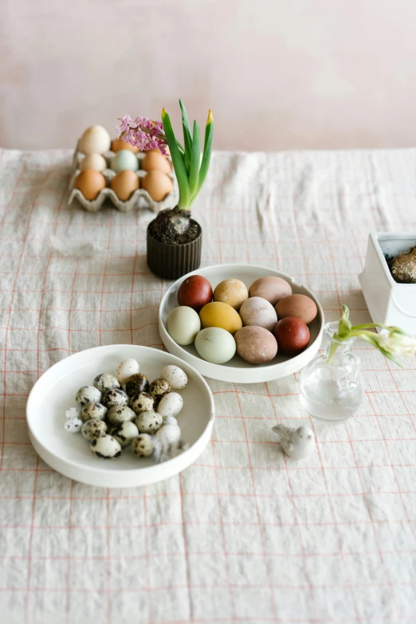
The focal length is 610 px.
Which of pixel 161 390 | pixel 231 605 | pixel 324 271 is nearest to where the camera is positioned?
pixel 231 605

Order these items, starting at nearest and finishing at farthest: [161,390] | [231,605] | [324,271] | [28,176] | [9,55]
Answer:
[231,605]
[161,390]
[324,271]
[28,176]
[9,55]

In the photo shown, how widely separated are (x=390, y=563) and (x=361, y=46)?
188 cm

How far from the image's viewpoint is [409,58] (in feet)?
7.14

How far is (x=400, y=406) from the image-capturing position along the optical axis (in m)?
1.02

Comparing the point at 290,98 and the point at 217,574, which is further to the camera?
the point at 290,98

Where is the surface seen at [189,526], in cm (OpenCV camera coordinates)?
(-3, 29, 82)

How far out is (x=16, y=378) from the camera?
40.6 inches

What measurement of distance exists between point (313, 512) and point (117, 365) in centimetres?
40

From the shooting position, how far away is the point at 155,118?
222cm

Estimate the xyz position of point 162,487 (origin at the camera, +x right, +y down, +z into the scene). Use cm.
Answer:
(-7, 25, 86)

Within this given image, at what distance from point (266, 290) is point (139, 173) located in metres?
0.54

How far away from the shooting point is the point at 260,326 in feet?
3.53

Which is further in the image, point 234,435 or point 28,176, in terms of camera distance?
point 28,176

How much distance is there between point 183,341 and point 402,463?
0.41 meters

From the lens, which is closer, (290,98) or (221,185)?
(221,185)

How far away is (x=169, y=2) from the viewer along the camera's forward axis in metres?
1.99

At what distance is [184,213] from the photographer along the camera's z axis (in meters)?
1.26

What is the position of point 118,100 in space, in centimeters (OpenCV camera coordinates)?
(-32, -76, 219)

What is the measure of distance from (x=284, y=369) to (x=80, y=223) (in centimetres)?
67

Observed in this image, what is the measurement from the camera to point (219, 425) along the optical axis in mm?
965

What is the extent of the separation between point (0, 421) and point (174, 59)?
158 centimetres

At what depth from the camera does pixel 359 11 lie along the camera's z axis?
2074 mm
